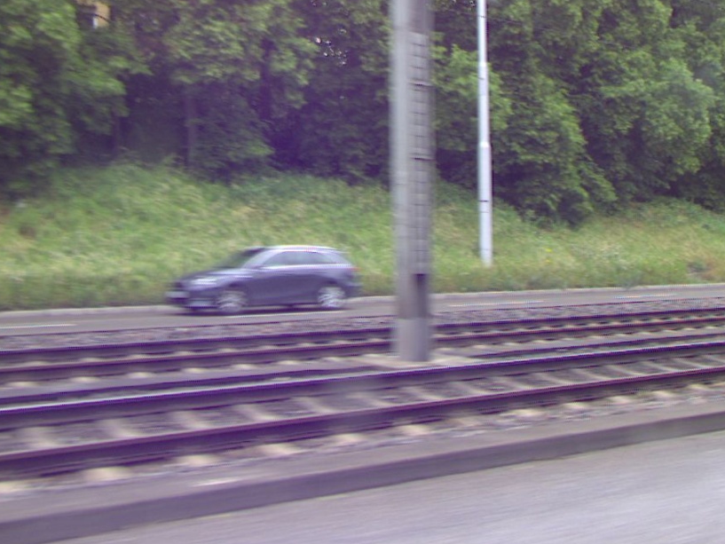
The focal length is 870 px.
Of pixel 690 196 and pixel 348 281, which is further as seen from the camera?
pixel 690 196

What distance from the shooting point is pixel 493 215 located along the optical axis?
32.9 m

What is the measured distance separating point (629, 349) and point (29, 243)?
48.5 ft

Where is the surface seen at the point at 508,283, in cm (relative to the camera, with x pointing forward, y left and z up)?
(2839, -457, -34)

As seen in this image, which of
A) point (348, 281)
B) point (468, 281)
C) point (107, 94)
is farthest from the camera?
point (468, 281)

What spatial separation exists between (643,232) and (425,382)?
28836mm

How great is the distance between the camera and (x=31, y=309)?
60.5ft

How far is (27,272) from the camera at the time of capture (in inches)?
748

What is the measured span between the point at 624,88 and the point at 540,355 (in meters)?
28.7

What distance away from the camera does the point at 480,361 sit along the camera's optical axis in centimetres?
1003

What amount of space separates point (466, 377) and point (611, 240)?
2607 cm

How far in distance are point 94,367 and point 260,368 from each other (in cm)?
181

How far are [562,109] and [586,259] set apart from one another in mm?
8648

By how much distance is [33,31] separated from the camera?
22.4 meters

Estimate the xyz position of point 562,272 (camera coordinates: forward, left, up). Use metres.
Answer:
(30.44, -6.69, 0.01)

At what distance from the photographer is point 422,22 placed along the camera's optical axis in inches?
421

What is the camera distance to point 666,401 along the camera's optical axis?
7.59 meters

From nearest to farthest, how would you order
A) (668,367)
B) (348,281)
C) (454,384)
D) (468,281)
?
(454,384) → (668,367) → (348,281) → (468,281)

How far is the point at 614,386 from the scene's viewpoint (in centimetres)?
894

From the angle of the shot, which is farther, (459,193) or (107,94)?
(459,193)

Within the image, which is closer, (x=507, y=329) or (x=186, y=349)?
(x=186, y=349)

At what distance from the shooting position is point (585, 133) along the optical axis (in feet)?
130

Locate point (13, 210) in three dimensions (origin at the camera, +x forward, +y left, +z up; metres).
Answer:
(21.21, 8.77, 1.46)
